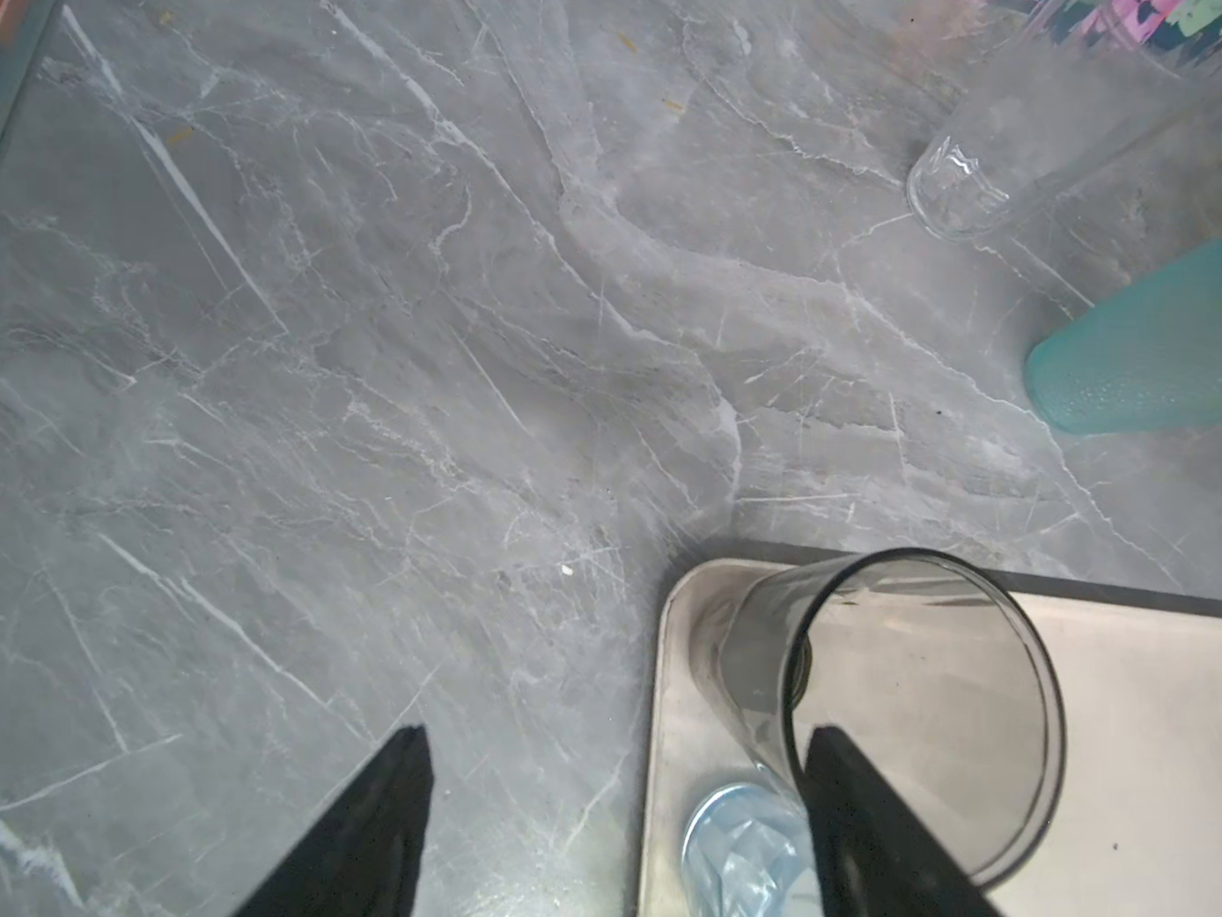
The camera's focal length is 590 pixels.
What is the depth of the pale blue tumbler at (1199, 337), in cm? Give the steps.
True span ~ 7.3 cm
Edge pixels: (1185, 256), (1215, 422)
Span in pixels = sqrt((1215 - 1185)**2 + (422 - 256)**2) = 169 px
Depth = focal length * true span / span in pixels = 590 * 7.3 / 169 = 25.5 cm
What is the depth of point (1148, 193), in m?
0.408
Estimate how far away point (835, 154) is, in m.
0.372
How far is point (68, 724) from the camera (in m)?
0.248
